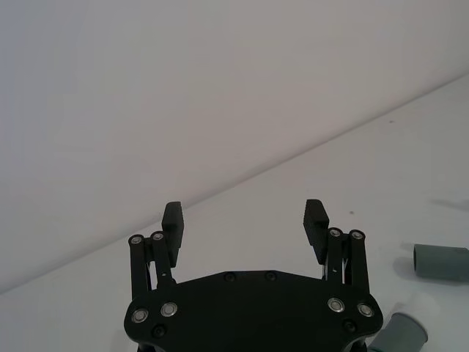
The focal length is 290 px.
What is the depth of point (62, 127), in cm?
25.8
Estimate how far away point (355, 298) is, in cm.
10.0
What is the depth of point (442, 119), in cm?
50.4
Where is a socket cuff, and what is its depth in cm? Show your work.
Location: (440, 261)
Endpoints: (439, 280), (442, 247)
Size in the image = sqrt((442 - 439)^2 + (280 - 247)^2) = 33 px
Real size ≈ 2.7 cm
Depth = focal length * real size / size in the image = 290 * 2.7 / 33 = 23.7 cm
